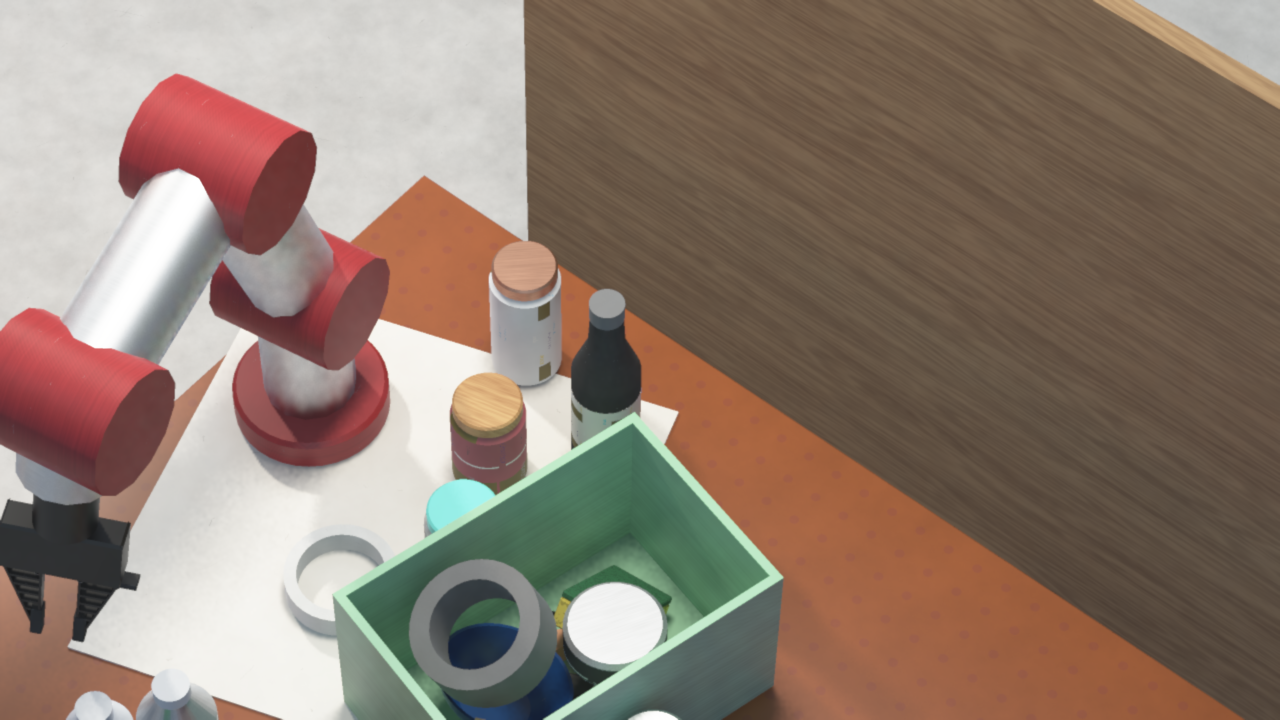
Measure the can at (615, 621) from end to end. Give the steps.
Physical size ≈ 8.8 cm
Endpoints: (565, 654), (654, 597)
Apparent size = sqrt((654 - 565)^2 + (654 - 597)^2) = 106 px
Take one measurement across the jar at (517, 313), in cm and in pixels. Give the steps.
Physical size ≈ 6.1 cm
Endpoints: (490, 313), (560, 313)
Apparent size = 560 - 490 = 70 px
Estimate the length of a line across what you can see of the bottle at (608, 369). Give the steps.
Physical size ≈ 5.9 cm
Endpoints: (571, 369), (641, 369)
Apparent size = 641 - 571 = 70 px
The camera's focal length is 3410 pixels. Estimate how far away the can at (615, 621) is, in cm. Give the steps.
Depth = focal length * physical size / apparent size = 3410 * 8.8 / 106 = 283.1 cm
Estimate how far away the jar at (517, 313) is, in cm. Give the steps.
Depth = focal length * physical size / apparent size = 3410 * 6.1 / 70 = 297.2 cm
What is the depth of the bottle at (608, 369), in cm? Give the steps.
Depth = focal length * physical size / apparent size = 3410 * 5.9 / 70 = 287.4 cm
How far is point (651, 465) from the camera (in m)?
2.825
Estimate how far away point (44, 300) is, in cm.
398.6
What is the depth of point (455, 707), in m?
2.745
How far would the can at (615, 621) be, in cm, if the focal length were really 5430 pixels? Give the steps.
Depth = focal length * physical size / apparent size = 5430 * 8.8 / 106 = 450.8 cm
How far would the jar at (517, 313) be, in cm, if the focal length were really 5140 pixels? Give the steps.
Depth = focal length * physical size / apparent size = 5140 * 6.1 / 70 = 447.9 cm
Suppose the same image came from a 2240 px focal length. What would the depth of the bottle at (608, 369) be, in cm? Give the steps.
Depth = focal length * physical size / apparent size = 2240 * 5.9 / 70 = 188.8 cm
